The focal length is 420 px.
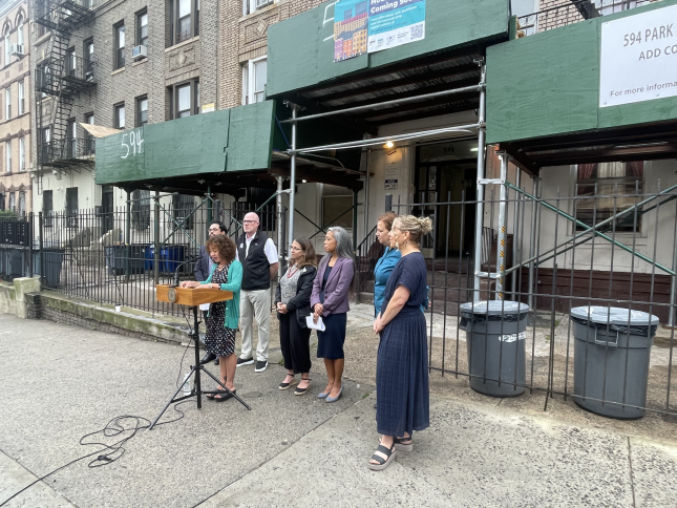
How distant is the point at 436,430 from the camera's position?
11.4 ft

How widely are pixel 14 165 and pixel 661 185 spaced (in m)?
29.8

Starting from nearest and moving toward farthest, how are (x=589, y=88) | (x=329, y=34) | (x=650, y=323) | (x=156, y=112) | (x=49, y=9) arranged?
(x=650, y=323) < (x=589, y=88) < (x=329, y=34) < (x=156, y=112) < (x=49, y=9)

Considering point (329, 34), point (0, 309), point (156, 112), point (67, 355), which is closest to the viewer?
point (67, 355)

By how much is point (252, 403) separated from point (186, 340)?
276 centimetres

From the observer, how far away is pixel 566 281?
7.85m

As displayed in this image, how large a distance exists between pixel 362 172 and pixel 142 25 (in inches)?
484

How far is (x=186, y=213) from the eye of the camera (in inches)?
573

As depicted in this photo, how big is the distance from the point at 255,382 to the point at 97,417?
5.07 ft

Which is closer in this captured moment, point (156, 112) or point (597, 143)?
point (597, 143)

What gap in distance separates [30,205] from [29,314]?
54.4 feet

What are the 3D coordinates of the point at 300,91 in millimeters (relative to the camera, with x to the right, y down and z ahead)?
(-733, -3143, 8048)

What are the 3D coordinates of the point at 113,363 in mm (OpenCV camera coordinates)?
(-3071, 1499, 5679)

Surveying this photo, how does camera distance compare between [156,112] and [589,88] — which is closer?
[589,88]

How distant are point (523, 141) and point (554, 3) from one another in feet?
12.1

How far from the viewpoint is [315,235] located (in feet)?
37.4

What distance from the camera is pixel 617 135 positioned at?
6085 millimetres

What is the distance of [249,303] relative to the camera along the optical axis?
5.20 meters

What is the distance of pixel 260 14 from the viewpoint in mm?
12198

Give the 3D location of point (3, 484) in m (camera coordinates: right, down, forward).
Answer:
(-2.32, 1.60, 2.88)

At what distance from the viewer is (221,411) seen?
391cm

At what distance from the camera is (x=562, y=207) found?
25.9 feet

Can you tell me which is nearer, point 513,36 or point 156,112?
point 513,36
